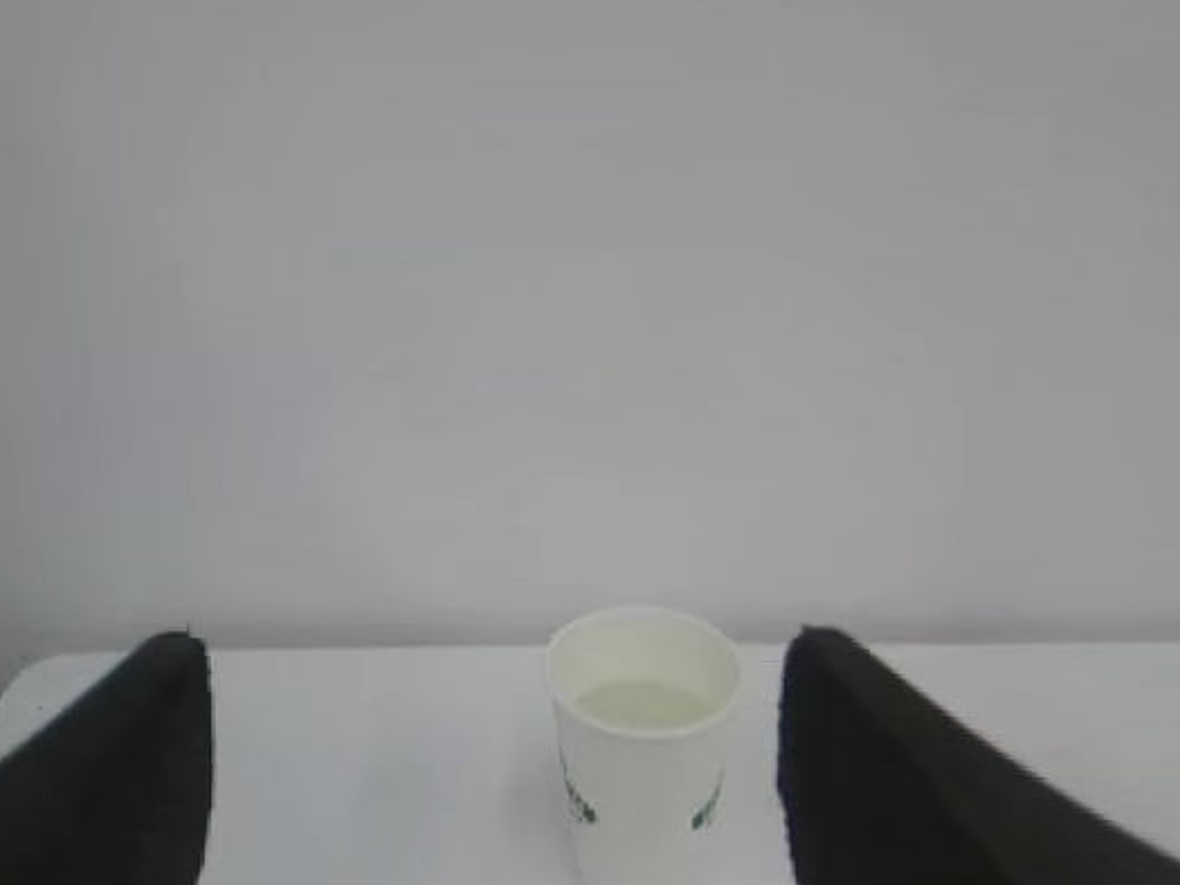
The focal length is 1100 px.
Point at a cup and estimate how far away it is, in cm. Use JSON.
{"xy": [641, 681], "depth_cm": 49.8}
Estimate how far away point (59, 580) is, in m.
0.694
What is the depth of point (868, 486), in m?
0.643
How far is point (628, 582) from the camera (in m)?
0.684
